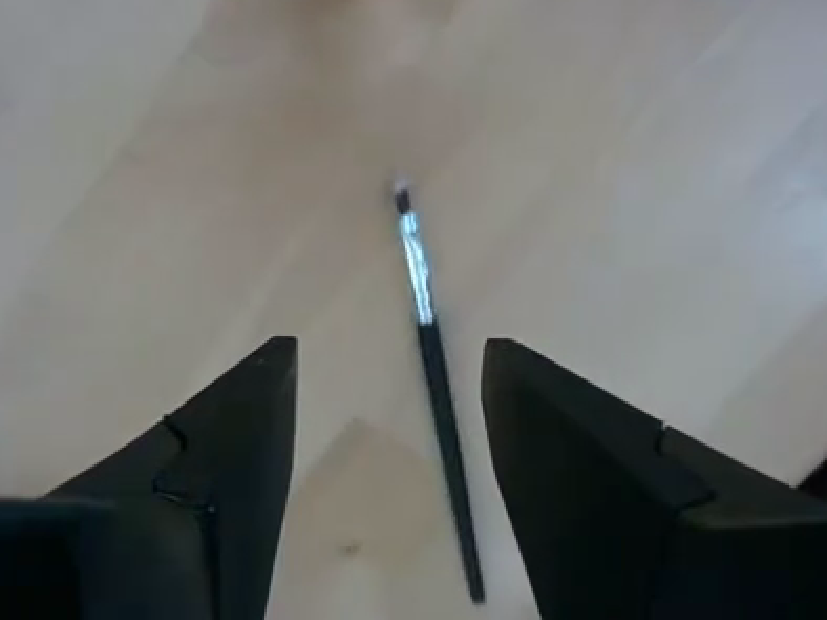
what sideways move puts the gripper in line with the thin dark paintbrush located at column 435, row 368? Give it in meters.
right 0.021

After going 0.12 metres forward, am I still short of the thin dark paintbrush located at column 435, row 368? Yes or no?
no

